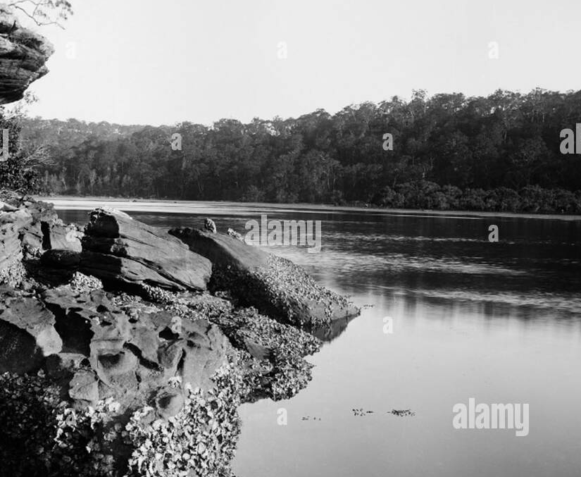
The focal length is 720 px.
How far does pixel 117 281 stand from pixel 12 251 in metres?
2.61

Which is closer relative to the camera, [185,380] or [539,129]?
[185,380]

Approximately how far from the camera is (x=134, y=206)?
1476 inches

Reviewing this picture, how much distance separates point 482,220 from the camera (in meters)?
63.4

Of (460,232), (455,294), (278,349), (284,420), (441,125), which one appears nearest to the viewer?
(284,420)

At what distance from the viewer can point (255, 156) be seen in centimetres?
4729

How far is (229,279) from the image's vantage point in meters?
20.0

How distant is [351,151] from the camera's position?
56.9 metres

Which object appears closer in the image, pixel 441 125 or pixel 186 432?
pixel 186 432

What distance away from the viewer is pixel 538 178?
6015 centimetres

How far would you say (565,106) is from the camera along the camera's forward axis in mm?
65351

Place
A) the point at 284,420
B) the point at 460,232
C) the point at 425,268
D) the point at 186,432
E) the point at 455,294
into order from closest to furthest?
the point at 186,432, the point at 284,420, the point at 455,294, the point at 425,268, the point at 460,232

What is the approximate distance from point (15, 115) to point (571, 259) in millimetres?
27963

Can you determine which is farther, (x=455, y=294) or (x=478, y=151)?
(x=478, y=151)

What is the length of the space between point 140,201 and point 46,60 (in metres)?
17.6

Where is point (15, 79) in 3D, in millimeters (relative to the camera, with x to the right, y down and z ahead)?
(-7561, -4361, 19784)

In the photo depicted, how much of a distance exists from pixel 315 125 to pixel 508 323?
40148 mm

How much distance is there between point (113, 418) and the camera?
314 inches

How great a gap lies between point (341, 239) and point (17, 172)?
2364 cm

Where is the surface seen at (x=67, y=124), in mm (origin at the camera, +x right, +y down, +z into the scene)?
(-12398, -6339, 40064)

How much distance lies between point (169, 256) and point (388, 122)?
5026 centimetres

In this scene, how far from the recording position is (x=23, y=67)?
19830 mm

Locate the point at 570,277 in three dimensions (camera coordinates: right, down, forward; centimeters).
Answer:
(1238, 172, 3178)
